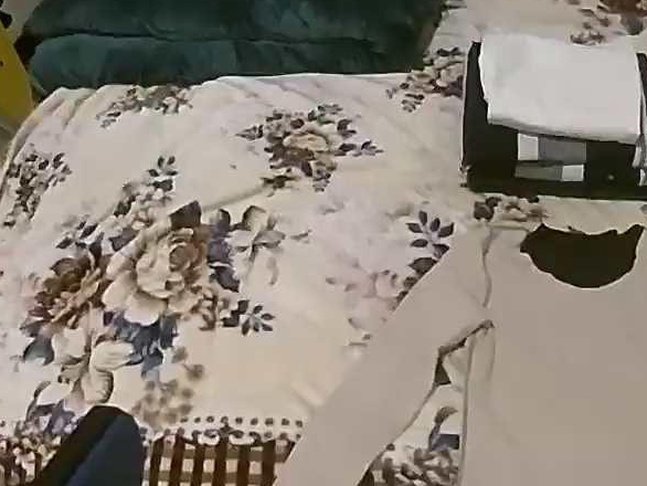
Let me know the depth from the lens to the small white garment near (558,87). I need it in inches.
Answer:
36.4 in or so.
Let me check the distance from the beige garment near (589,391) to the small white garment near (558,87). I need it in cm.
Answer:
Roughly 41.5 cm in a straight line.
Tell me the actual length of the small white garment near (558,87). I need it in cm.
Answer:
23.0 cm.
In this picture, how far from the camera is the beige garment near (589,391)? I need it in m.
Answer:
Somewhere near 0.788 m.
